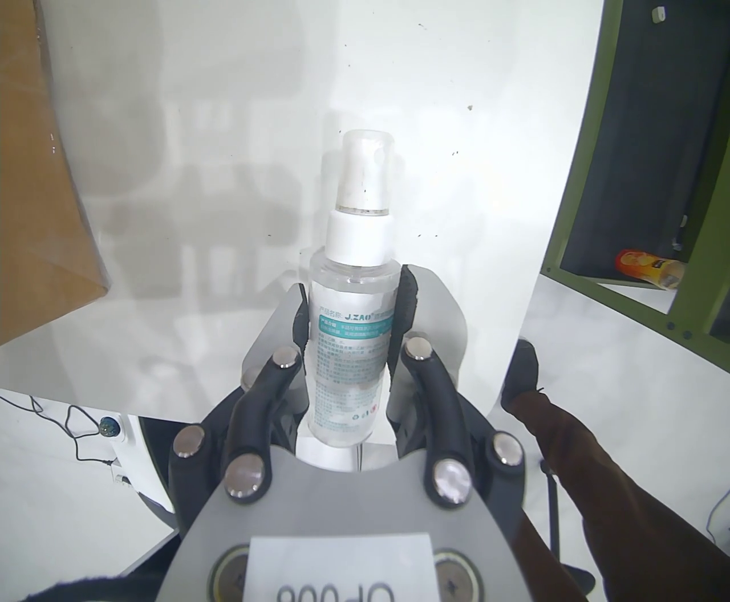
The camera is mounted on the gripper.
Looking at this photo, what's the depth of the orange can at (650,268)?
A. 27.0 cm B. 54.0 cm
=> B
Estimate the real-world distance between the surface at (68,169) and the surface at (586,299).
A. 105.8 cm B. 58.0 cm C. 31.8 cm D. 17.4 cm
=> A
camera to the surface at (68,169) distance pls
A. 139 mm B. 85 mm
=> A
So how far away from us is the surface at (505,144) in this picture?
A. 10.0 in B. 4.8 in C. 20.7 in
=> B
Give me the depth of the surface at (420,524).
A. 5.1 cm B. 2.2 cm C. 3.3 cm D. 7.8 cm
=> A
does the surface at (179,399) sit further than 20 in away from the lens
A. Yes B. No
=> B
